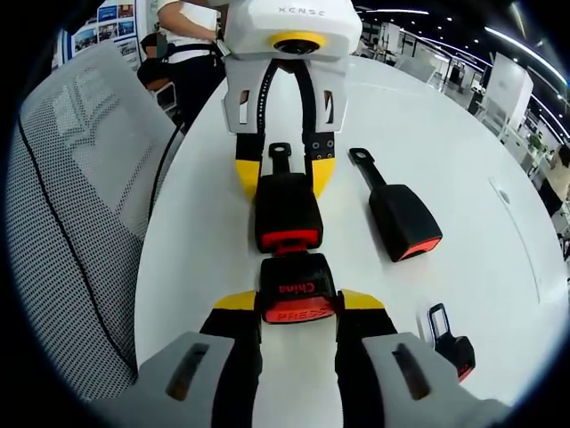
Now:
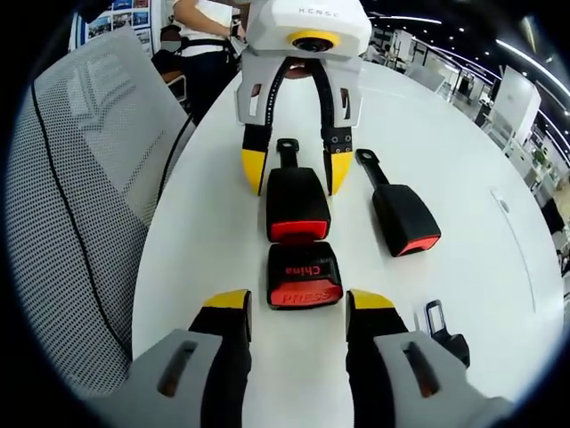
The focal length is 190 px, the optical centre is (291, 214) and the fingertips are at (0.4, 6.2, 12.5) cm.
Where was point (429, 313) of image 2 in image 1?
[433, 317]
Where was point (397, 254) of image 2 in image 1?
[398, 259]
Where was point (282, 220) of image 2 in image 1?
[273, 231]
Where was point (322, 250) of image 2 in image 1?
[316, 262]
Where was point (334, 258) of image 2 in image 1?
[328, 271]
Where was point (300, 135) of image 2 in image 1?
[293, 138]
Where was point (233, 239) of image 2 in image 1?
[228, 250]
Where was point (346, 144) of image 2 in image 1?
[328, 149]
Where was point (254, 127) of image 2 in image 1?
[246, 135]
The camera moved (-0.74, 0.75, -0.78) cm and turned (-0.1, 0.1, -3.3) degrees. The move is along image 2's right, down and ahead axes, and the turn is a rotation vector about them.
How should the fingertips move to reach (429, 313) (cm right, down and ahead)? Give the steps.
In image 1: (433, 317)
Lens distortion: too large to triangulate
Estimated depth ≈ 12.0 cm
Right of the camera ≈ 12.6 cm
Down from the camera ≈ 8.9 cm
Offset = (right, down, depth) − fingertips = (12.6, 8.9, 12.0) − (0.4, 6.2, 12.5) = (12.2, 2.7, -0.5) cm
Between the fingers? no
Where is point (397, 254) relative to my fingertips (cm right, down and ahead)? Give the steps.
In image 1: (398, 259)
Lens distortion: too large to triangulate
Estimated depth ≈ 14.9 cm
Right of the camera ≈ 9.6 cm
Down from the camera ≈ 3.6 cm
Offset = (right, down, depth) − fingertips = (9.6, 3.6, 14.9) − (0.4, 6.2, 12.5) = (9.2, -2.6, 2.4) cm
Between the fingers? no
